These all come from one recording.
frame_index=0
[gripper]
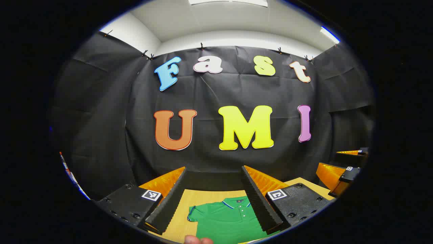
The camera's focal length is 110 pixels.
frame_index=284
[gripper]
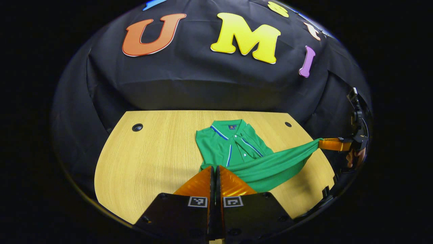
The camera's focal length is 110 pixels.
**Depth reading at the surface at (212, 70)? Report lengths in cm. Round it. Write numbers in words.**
Forty-one centimetres

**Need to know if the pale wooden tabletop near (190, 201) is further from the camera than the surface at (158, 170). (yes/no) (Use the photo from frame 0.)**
No

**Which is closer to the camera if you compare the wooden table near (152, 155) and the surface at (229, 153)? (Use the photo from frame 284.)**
The wooden table near (152, 155)

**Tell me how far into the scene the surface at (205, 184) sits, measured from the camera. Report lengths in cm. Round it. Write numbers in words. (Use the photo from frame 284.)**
Ten centimetres

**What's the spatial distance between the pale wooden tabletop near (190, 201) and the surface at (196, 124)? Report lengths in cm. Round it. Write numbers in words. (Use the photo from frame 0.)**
Fifty-three centimetres

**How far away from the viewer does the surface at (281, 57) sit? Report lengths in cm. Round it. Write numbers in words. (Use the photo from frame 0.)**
Sixty-eight centimetres

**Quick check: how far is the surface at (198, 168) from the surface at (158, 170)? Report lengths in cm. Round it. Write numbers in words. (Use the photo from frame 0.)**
Twenty-nine centimetres

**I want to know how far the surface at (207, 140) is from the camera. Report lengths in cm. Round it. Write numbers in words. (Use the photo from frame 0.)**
Sixty-two centimetres

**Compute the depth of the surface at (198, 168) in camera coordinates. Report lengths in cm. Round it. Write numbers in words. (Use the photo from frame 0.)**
Sixty centimetres

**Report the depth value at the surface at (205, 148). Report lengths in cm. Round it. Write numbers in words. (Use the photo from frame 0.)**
Sixty-one centimetres

